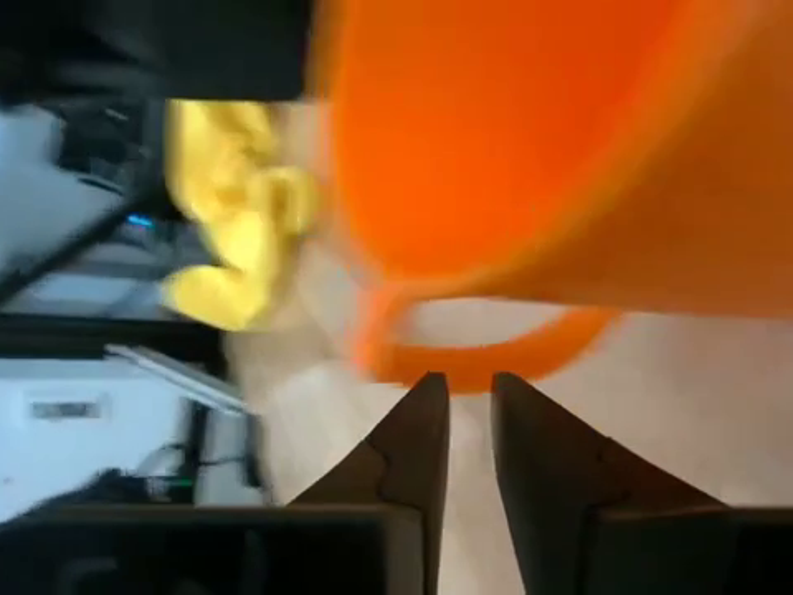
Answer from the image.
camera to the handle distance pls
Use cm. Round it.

13 centimetres

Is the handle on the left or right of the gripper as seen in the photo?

right

